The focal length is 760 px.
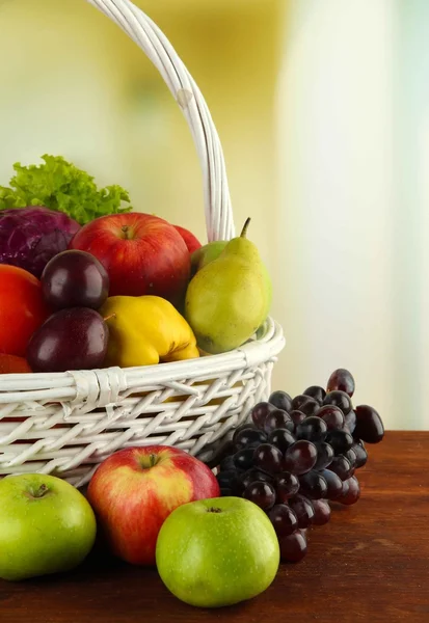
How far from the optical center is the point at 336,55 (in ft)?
7.37

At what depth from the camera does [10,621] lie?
1.94ft

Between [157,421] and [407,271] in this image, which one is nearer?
[157,421]

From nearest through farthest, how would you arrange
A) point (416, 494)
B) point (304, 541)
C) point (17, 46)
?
1. point (304, 541)
2. point (416, 494)
3. point (17, 46)

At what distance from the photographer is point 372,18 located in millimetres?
2248

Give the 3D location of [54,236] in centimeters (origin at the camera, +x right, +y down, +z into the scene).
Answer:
(-21, -10, 101)

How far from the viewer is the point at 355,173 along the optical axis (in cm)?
224

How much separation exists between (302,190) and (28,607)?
1.80 m

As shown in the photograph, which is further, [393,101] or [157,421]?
[393,101]

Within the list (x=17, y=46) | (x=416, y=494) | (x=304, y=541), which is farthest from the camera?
(x=17, y=46)

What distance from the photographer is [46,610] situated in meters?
0.61

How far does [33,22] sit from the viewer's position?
7.07 ft

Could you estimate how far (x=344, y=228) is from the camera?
2.25 meters

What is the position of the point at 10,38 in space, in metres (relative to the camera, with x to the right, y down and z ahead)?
(-0.58, -0.77, 2.15)

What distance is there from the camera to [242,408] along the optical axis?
865 mm

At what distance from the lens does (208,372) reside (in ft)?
2.55

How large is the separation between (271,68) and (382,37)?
34cm

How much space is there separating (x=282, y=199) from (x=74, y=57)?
2.37 ft

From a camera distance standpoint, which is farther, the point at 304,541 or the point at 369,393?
the point at 369,393

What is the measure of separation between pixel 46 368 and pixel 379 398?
168cm

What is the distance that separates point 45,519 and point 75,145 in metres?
1.70

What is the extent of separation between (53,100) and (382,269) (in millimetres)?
1070

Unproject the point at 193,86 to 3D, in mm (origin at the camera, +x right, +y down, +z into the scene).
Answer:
(-27, -290, 981)
